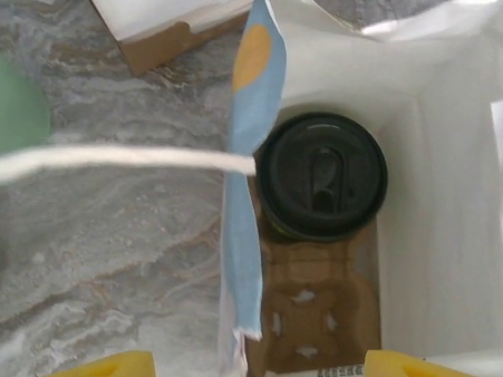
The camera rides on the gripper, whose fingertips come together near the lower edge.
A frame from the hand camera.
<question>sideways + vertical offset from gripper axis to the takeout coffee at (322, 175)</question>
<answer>41 mm right; 29 mm down.</answer>
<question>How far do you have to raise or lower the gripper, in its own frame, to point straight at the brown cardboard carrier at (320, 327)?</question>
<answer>185 mm down.</answer>
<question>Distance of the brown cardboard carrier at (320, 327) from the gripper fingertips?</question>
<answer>Roughly 302 mm.</answer>
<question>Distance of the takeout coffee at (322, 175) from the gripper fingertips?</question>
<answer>Roughly 199 mm.</answer>
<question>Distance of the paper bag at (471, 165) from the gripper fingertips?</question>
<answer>Roughly 173 mm.</answer>
